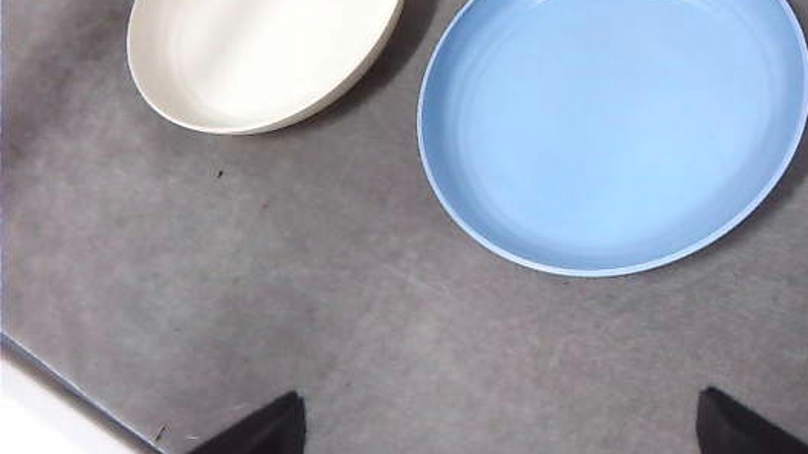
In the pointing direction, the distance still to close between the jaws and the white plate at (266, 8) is 384 mm.
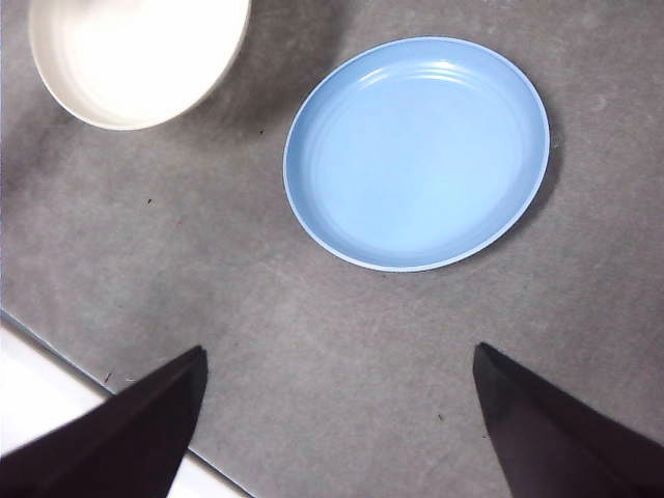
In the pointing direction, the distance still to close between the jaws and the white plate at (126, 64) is 349 mm.
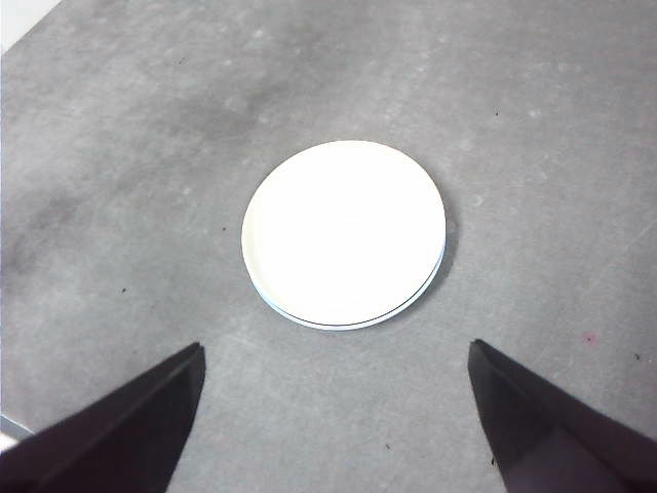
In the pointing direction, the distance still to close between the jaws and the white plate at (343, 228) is 352 mm.
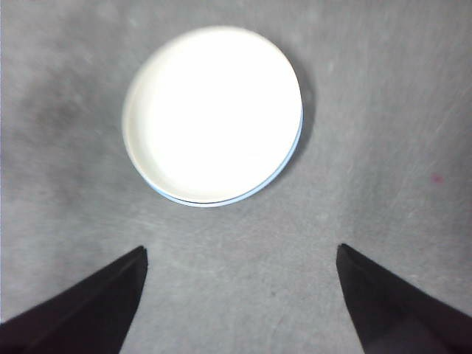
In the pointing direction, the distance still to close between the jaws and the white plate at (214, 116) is 287 mm.
